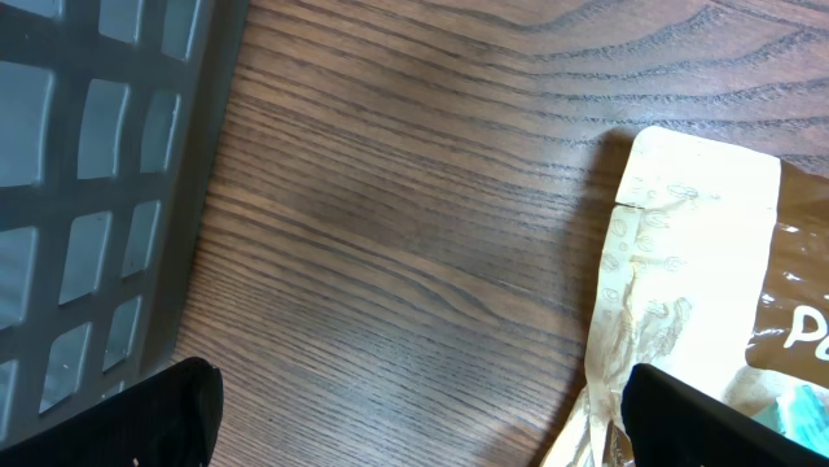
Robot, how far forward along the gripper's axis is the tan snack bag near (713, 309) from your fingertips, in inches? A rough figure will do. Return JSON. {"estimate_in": 1}
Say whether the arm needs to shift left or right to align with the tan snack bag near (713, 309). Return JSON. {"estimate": "right"}
